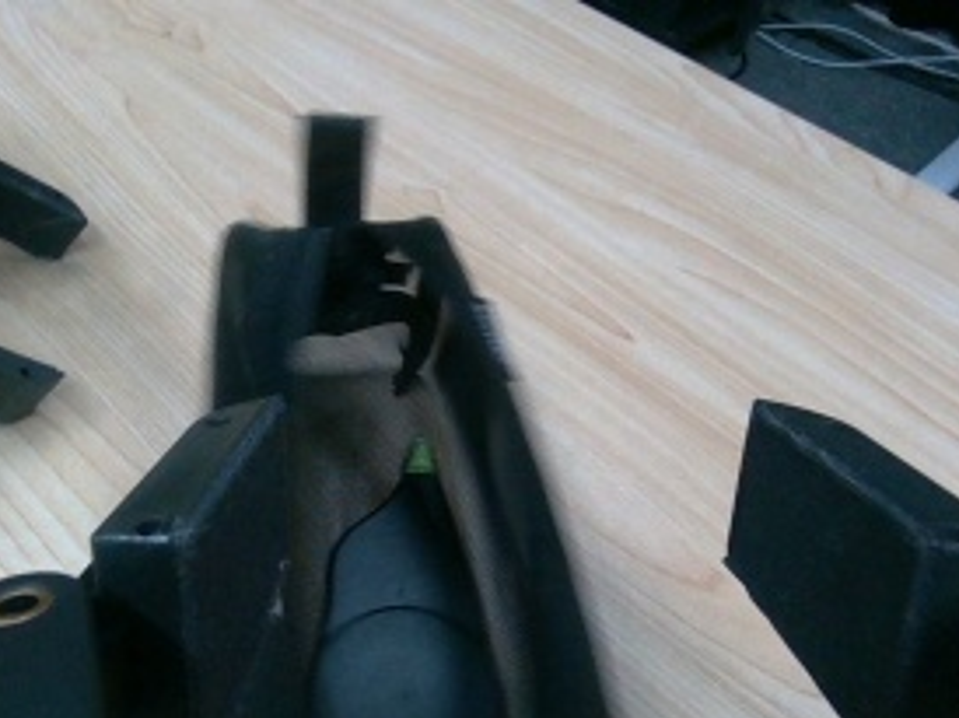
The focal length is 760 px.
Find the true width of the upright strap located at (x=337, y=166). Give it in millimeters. 15 mm
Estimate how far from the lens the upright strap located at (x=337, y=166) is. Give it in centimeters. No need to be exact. 19 cm
